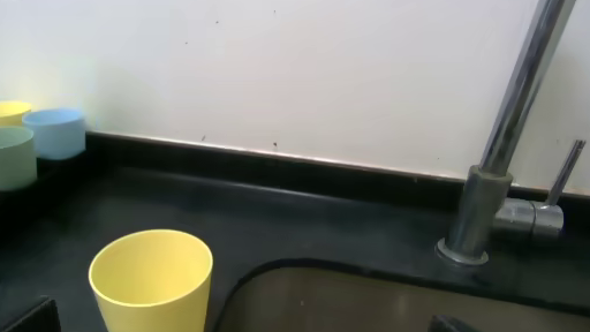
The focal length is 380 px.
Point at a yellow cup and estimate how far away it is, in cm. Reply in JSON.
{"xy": [152, 269], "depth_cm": 28.4}
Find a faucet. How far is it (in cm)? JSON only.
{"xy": [488, 211], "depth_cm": 35.3}
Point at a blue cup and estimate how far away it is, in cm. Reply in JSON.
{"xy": [54, 125], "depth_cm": 47.4}
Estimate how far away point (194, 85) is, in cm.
49.3
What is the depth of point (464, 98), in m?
0.422
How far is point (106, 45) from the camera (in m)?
0.498
